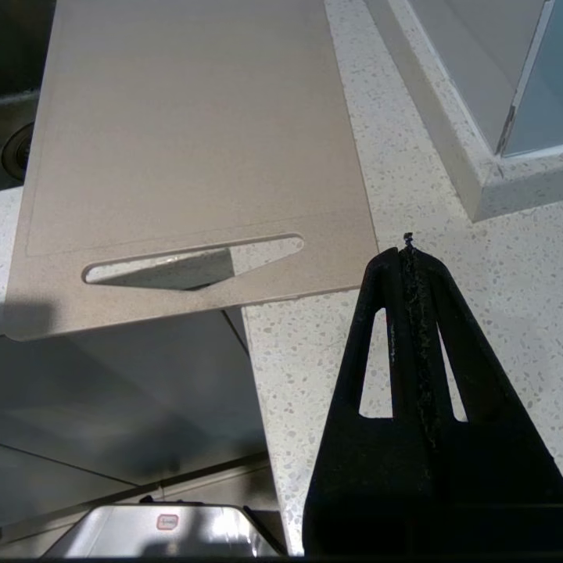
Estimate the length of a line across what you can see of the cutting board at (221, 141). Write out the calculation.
Actual size: about 26.7 cm
Endpoints: (27, 172), (349, 122)
Size in the image = sqrt((349 - 27)^2 + (172 - 122)^2) = 326 px
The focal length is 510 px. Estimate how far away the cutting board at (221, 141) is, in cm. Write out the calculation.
Depth = focal length * actual size / size in the image = 510 * 26.7 / 326 = 41.8 cm
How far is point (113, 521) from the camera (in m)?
0.875
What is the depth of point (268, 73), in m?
0.456
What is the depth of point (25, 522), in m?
1.078
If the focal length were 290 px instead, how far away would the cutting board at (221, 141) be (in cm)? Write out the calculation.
Depth = focal length * actual size / size in the image = 290 * 26.7 / 326 = 23.8 cm
